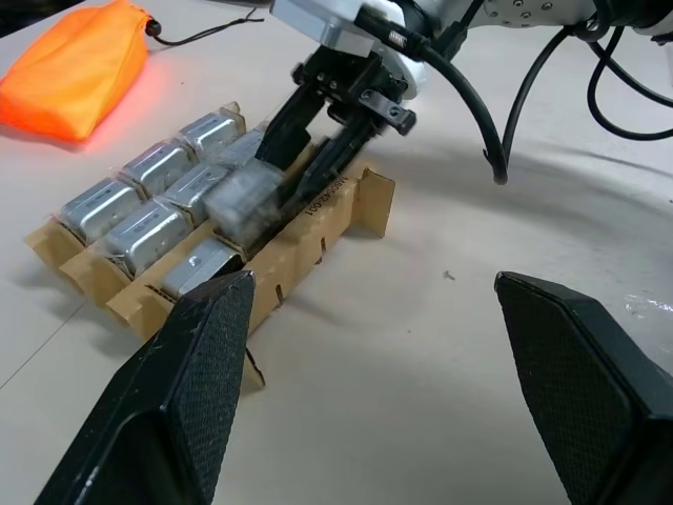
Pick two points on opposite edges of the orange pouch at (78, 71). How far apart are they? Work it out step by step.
Actual size: about 9.5 cm
Edge pixels: (40, 38), (115, 104)
Size in the image = sqrt((115 - 40)^2 + (104 - 38)^2) = 100 px
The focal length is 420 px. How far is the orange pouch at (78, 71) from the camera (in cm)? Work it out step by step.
Distance from the camera = focal length * actual size / size in the image = 420 * 9.5 / 100 = 39.9 cm
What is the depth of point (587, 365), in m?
0.066
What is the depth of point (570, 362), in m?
0.070
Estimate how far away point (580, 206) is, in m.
0.315
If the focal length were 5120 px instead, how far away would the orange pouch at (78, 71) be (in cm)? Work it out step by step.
Distance from the camera = focal length * actual size / size in the image = 5120 * 9.5 / 100 = 486.4 cm
